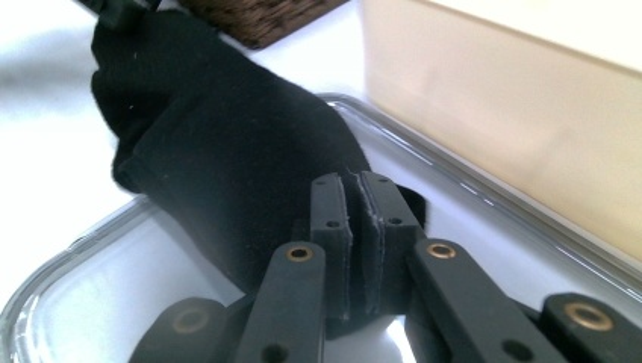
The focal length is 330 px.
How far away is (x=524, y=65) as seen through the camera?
0.376 ft

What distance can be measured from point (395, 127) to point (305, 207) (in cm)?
9.3

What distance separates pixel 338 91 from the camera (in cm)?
21.1

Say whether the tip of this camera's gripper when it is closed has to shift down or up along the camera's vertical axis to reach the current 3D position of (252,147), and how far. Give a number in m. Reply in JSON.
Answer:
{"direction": "up", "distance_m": 0.021}

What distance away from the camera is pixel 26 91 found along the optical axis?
0.238 m

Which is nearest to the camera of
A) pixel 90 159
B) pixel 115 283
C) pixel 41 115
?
pixel 115 283

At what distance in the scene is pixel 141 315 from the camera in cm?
13.3

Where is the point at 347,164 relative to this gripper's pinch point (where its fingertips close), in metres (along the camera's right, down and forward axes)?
(0.002, -0.013, 0.016)

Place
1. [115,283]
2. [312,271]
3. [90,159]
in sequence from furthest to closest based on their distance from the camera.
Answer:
[90,159], [115,283], [312,271]

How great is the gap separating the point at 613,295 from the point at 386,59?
0.137 m

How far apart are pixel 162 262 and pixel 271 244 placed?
6.8cm

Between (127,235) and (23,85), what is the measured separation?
18.4 centimetres

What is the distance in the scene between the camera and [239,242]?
0.116 m

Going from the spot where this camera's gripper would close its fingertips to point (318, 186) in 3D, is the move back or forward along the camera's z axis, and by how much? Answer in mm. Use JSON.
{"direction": "back", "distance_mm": 18}

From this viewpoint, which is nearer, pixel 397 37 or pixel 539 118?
pixel 539 118

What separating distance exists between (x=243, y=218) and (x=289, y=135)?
4.1 cm

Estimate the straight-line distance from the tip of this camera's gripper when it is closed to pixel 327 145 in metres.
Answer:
0.031

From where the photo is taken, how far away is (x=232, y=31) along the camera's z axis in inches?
9.63

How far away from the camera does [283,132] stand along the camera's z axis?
0.142m

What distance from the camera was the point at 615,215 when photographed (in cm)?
12.4

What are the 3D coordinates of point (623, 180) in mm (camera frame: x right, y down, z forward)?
(105, 0, 114)

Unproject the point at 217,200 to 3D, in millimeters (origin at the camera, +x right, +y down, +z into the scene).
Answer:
(-41, 8, 131)

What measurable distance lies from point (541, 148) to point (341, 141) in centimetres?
8.0

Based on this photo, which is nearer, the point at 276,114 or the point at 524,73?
the point at 524,73

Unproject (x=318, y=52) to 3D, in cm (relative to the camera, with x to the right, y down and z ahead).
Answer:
(-0.1, -9.4, 23.9)

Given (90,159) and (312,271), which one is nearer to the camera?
(312,271)

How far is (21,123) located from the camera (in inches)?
8.55
